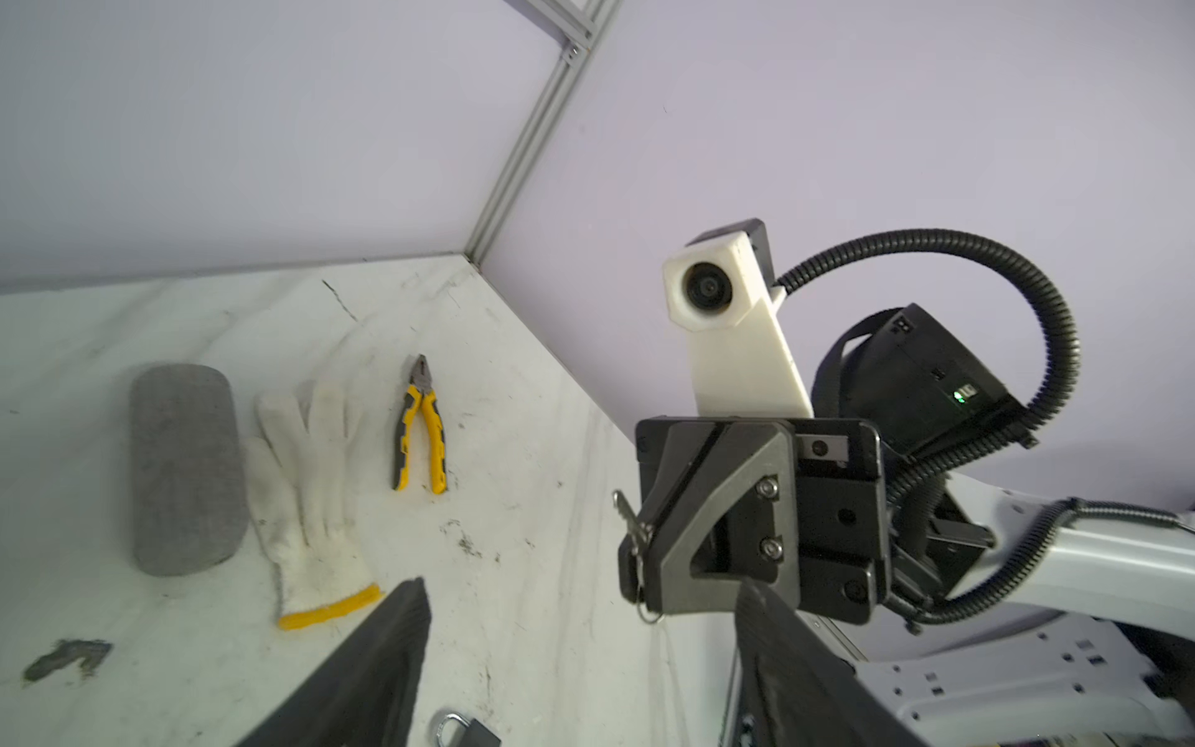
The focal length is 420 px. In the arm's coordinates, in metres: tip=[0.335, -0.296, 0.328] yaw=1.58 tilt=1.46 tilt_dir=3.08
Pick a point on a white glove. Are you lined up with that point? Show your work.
White glove: pixel (300, 507)
Spot straight below the gripper: below the image
Error right in the image ~ -0.089 m
Error up in the image ~ 0.178 m
Image right, in the arm's axes = (cos(yaw), sin(yaw)) = (cos(1.58), sin(1.58)) = (-0.009, 1.000)
Image up, in the arm's axes = (-sin(yaw), cos(yaw)) = (-1.000, -0.009)
Move = error right * image right + error up * image up = -0.089 * (-0.009, 1.000) + 0.178 * (-1.000, -0.009) = (-0.177, -0.091) m
Goal = tip + move = (0.335, -0.296) + (-0.177, -0.091) = (0.158, -0.387) m
Length of the move = sqrt((-0.177)**2 + (-0.091)**2) = 0.199 m
Lined up (within 0.02 m)? 0.199 >= 0.02, so no
